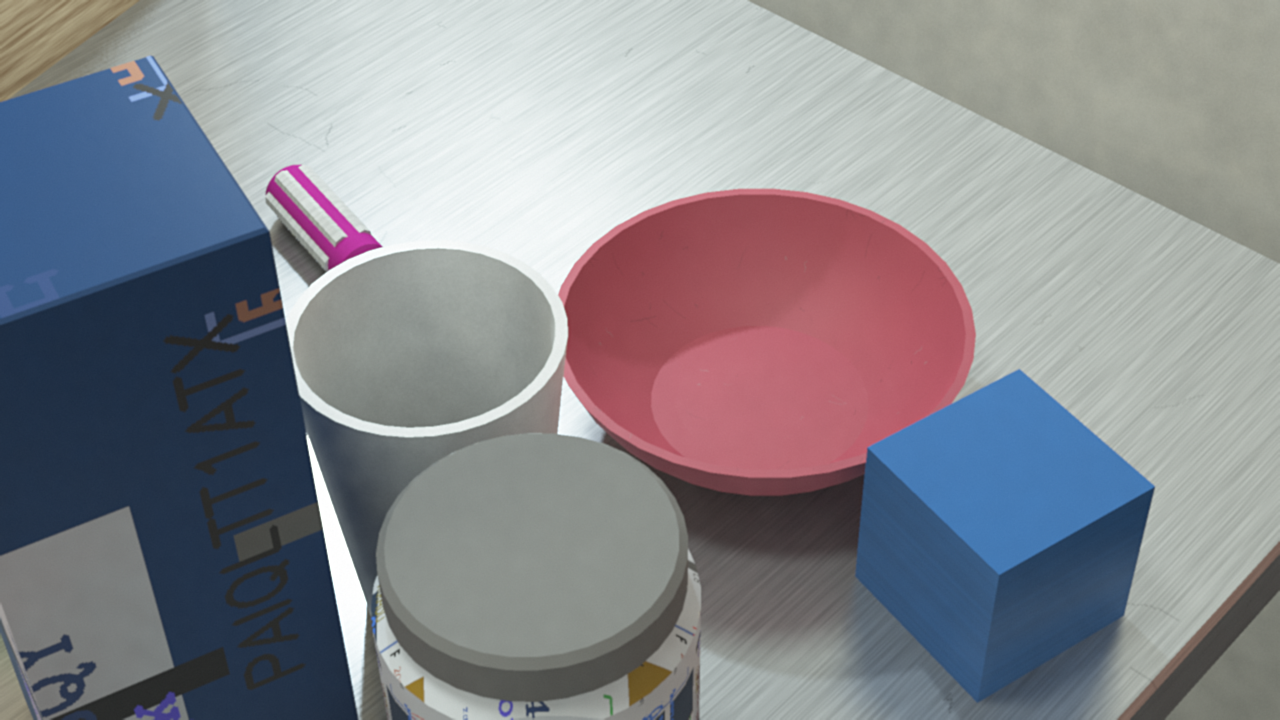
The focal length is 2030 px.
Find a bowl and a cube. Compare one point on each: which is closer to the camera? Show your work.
Bowl: pixel (762, 337), depth: about 64.9 cm
Cube: pixel (1000, 532), depth: about 52.3 cm
Comparison: 52.3 < 64.9
Closer to the camera: cube
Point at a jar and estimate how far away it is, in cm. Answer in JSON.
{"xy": [537, 588], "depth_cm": 44.2}
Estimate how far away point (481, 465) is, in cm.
46.9
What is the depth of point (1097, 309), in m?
0.66
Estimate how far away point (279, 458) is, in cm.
44.5
